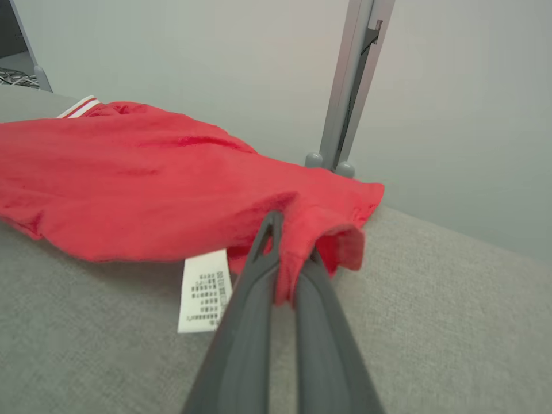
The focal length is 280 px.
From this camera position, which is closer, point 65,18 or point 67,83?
point 65,18

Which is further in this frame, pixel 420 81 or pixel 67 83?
pixel 67 83

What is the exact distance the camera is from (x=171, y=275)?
0.673 ft

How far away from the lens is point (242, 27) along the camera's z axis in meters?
0.531

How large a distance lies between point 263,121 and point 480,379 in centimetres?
56.8

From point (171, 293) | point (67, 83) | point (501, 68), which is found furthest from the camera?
point (67, 83)

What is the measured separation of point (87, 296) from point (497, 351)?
28.3cm

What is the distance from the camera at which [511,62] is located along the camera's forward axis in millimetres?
372

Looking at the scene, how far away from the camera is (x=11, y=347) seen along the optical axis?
0.533ft

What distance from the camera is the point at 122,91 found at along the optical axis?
791mm

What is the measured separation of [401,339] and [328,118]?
1.491 feet

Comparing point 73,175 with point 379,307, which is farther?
point 73,175

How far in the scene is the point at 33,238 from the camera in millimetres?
213

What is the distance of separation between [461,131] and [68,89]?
1107 millimetres

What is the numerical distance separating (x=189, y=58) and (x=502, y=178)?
667mm

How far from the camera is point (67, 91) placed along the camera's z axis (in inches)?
35.77

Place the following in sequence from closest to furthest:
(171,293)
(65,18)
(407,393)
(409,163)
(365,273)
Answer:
(407,393) → (171,293) → (365,273) → (409,163) → (65,18)

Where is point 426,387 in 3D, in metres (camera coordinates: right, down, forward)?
(0.092, 0.110, 0.165)

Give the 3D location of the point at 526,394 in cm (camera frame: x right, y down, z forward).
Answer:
(16.0, 12.0, 16.6)

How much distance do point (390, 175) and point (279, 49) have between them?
325 millimetres

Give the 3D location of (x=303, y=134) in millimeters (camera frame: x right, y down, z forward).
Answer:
(58, -156, 598)

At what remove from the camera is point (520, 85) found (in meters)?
0.381

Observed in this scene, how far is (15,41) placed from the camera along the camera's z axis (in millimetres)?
1637
